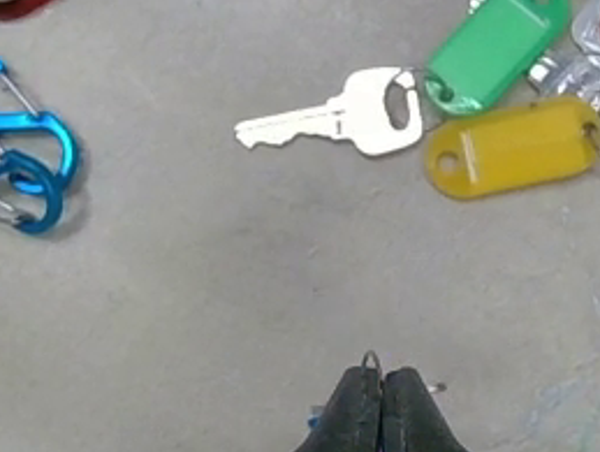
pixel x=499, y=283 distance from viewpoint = 246mm
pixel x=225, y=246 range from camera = 261mm
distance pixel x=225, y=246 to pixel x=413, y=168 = 57mm
